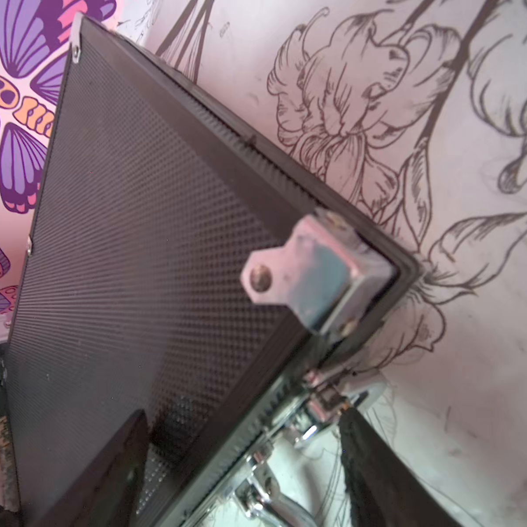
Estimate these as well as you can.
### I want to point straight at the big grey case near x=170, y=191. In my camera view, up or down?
up

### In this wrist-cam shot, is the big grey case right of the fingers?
Nope.

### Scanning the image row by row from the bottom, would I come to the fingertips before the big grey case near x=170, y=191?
Yep.

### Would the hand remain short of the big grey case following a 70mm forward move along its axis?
Nope.

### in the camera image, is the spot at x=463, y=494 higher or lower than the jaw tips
Lower.

